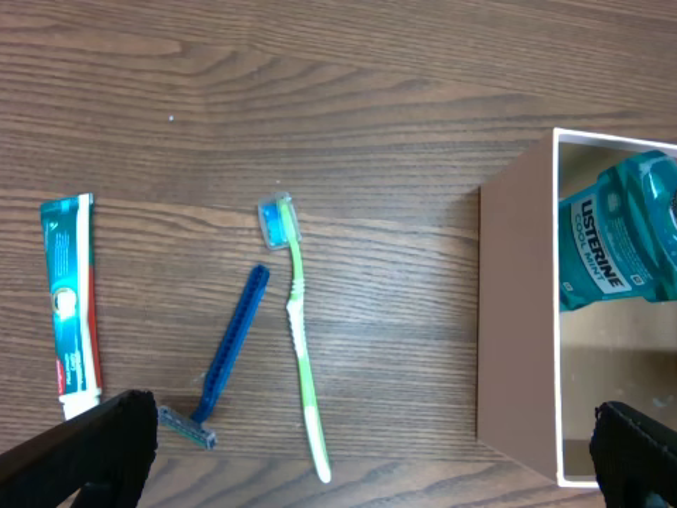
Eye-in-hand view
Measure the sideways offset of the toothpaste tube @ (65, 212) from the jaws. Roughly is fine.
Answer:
It's 193 mm left.
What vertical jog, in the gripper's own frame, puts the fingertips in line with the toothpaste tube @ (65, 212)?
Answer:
The gripper should go 29 mm down.
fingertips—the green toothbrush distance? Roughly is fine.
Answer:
Approximately 232 mm.
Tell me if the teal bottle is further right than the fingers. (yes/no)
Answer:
Yes.
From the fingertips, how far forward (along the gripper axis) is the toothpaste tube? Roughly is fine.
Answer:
Roughly 197 mm ahead of the tips.
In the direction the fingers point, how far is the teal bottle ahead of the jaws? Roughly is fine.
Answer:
128 mm forward.
